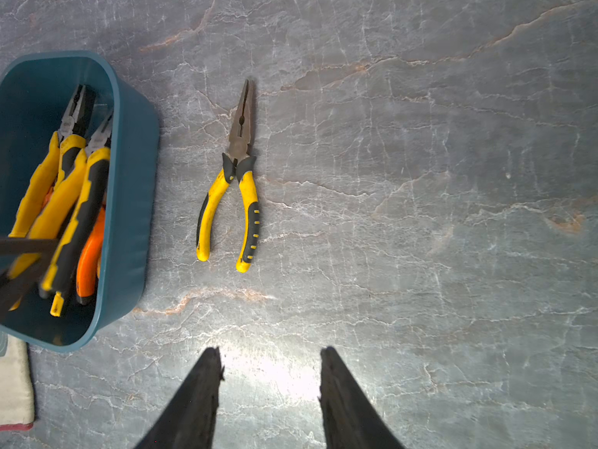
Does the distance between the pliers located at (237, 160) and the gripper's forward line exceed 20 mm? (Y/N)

Y.

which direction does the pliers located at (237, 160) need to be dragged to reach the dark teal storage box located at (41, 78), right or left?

Left.

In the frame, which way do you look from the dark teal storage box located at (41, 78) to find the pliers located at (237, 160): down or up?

Down.

